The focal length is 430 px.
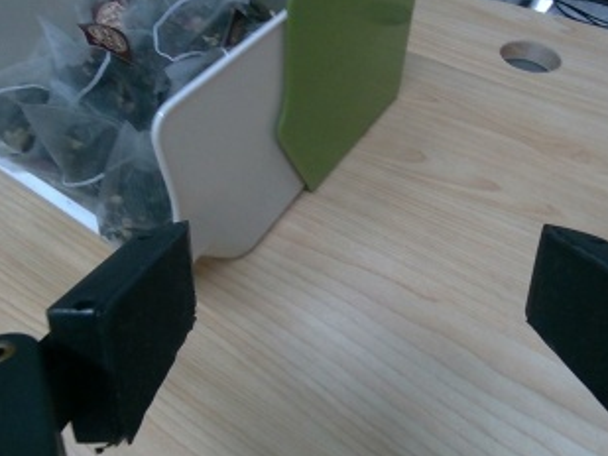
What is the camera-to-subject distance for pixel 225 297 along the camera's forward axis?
22.0cm

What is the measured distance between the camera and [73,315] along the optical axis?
63mm

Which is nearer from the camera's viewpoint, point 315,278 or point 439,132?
point 315,278

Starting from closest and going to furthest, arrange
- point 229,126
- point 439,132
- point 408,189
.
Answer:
point 229,126, point 408,189, point 439,132

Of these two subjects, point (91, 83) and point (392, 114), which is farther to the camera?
point (392, 114)

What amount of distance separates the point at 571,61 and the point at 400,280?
0.884ft

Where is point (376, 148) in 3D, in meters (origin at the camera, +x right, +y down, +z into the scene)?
(0.049, -0.053, 0.285)

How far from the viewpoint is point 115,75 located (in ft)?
0.579

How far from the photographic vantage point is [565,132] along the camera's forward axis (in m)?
0.292

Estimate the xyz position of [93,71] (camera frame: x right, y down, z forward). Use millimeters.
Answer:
(-86, -64, 176)

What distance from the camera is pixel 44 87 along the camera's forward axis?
198 millimetres

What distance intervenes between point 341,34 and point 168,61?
80mm

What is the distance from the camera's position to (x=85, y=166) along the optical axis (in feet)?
0.592

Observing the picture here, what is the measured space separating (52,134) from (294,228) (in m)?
0.125

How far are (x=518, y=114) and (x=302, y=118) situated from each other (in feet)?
0.617

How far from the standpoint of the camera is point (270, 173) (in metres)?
0.212

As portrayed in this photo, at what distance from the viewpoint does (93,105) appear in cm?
17.8

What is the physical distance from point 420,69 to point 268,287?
229 mm

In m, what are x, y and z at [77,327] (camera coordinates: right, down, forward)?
(-0.033, 0.014, 0.063)

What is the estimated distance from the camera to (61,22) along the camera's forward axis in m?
0.221

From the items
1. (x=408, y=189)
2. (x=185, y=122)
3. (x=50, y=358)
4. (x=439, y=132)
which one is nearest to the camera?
(x=50, y=358)

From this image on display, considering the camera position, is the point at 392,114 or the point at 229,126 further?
the point at 392,114

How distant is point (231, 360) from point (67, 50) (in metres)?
0.150
